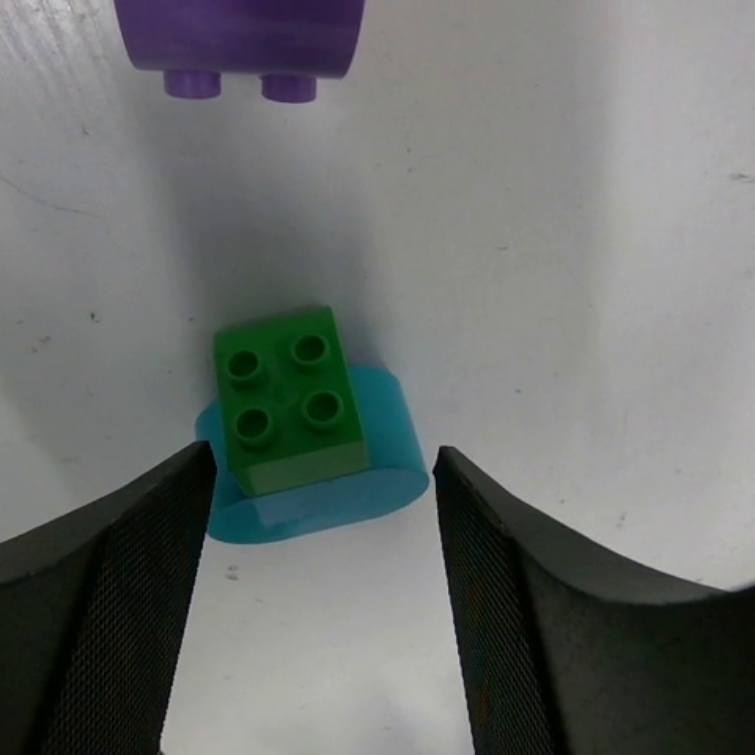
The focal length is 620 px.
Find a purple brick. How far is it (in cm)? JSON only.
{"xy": [238, 40], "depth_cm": 8.4}
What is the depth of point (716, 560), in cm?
28.6
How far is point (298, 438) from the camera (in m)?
0.142
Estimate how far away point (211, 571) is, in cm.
23.4
